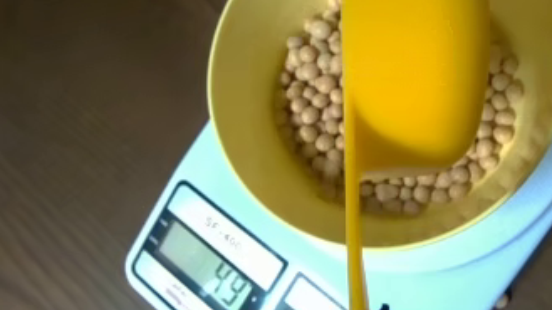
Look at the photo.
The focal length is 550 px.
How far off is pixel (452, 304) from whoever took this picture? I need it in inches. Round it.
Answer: The depth is 8 inches.
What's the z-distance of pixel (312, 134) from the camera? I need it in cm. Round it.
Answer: It's 21 centimeters away.
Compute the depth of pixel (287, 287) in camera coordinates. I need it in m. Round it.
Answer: About 0.24 meters.
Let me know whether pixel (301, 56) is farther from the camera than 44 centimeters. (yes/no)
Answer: no
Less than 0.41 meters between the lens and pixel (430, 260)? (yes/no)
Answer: yes
